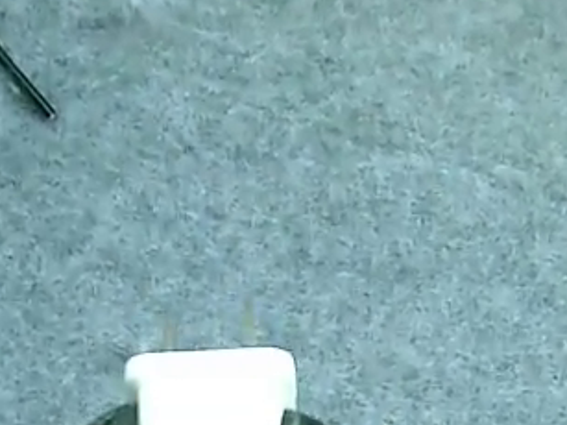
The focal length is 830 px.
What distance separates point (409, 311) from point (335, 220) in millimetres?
39

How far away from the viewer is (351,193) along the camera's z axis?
27.5 cm

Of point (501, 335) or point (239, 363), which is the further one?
point (501, 335)

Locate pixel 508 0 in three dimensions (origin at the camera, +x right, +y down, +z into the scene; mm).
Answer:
(74, -69, 286)

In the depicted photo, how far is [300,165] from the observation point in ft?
0.892

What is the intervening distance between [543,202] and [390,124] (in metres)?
0.059

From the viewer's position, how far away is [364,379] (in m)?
0.274

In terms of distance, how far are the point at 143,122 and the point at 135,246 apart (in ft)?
0.128

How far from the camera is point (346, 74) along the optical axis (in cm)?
27.5

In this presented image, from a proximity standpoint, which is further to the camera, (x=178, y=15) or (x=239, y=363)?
(x=178, y=15)

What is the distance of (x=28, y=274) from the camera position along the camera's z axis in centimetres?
25.6

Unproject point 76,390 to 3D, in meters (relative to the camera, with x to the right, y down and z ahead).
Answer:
(-0.065, 0.056, 0.257)

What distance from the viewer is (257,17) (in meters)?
0.271

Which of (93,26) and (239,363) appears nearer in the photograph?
(239,363)

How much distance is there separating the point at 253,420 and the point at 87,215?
155 millimetres

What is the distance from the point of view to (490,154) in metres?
0.283

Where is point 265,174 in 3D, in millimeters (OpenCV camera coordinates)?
(-6, -12, 270)

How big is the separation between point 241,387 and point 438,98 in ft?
0.591

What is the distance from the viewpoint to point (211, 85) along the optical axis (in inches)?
10.54

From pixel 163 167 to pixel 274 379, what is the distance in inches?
5.96

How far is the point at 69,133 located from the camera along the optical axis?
26.0 cm
